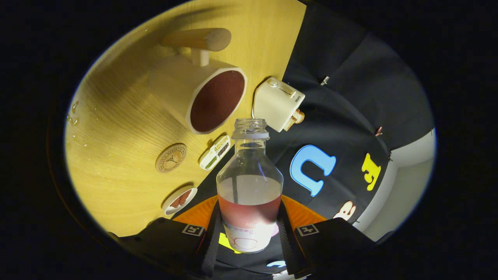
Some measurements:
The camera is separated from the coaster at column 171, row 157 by 26.4 centimeters.
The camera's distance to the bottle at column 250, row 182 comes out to 9.4 centimeters.
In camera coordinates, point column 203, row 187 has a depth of 65.5 centimeters.
